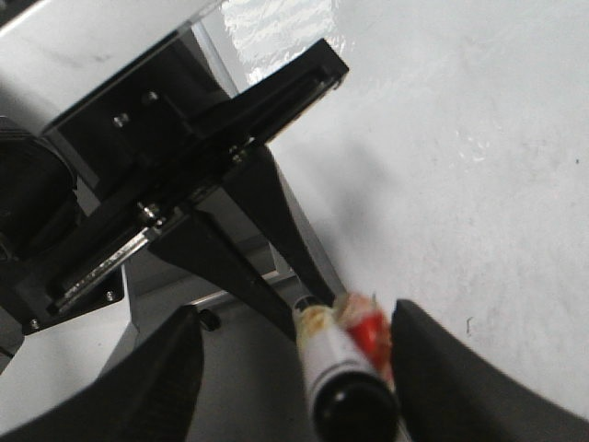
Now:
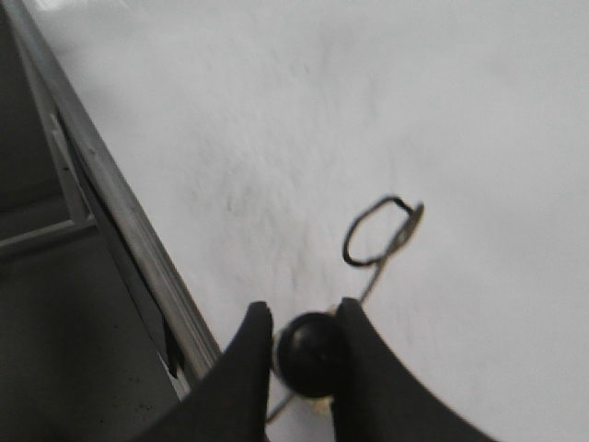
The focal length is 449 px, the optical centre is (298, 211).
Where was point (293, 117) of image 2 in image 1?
[552, 215]
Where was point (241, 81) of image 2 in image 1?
[470, 168]
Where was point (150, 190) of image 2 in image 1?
[365, 293]
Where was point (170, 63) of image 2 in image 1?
[380, 149]
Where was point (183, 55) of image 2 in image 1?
[394, 141]
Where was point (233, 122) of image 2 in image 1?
[463, 219]
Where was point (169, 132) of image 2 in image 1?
[383, 227]
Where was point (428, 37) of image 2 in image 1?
out of view
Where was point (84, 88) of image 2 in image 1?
[293, 179]
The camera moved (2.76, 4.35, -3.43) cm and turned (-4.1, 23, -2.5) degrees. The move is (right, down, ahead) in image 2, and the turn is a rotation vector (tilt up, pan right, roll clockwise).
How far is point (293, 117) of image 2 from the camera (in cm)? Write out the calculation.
Match in image 1: (552, 215)
Lens distortion: small
With the camera's turn undone = (552, 215) rotated by (4.1, -23, 2.5) degrees = (350, 190)
Disparity in y = 190 - 117 = 73 px
Pixels from centre = 190 - 211 = -21 px
Depth = (focal length * move down - pixels from centre * move ahead) / disparity = (449 * 4.35 - (-21) * (-3.43)) / 73 = (1953.15 - 72.03) / 73 = 1881.12 / 73 = 25.8 cm
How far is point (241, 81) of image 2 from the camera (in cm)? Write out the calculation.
Match in image 1: (470, 168)
Lens distortion: small
With the camera's turn undone = (470, 168) rotated by (4.1, -23, 2.5) degrees = (285, 142)
Disparity in y = 142 - 81 = 61 px
Pixels from centre = 142 - 211 = -69 px
Depth = (focal length * move down - pixels from centre * move ahead) / disparity = (449 * 4.35 - (-69) * (-3.43)) / 61 = (1953.15 - 236.67) / 61 = 1716.48 / 61 = 28.1 cm
